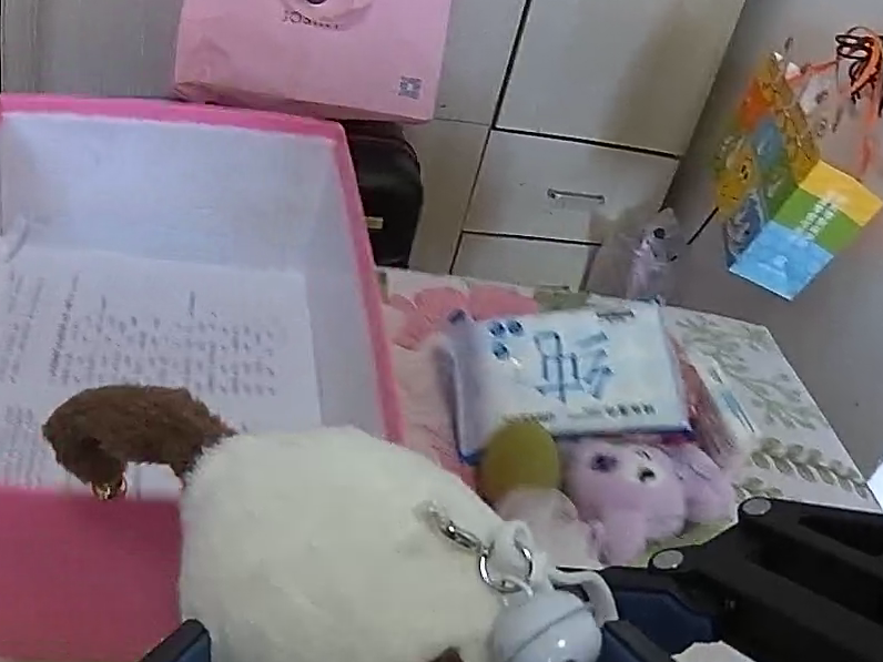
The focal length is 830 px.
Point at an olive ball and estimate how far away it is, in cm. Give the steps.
Pixel: (520, 458)
Opposite edges: (475, 468), (558, 449)
Apparent span = √((558 - 475)² + (468 - 449)²) = 85 px
True span ≈ 4.2 cm
Distance from the camera = focal length · true span / apparent span = 830 · 4.2 / 85 = 41.0 cm
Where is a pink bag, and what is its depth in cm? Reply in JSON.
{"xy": [321, 20], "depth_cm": 87.0}
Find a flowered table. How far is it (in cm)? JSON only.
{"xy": [781, 414], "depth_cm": 54.5}
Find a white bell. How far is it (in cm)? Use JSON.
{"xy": [543, 641], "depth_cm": 13.3}
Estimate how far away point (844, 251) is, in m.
0.89
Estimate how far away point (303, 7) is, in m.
0.86
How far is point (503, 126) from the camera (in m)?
1.16
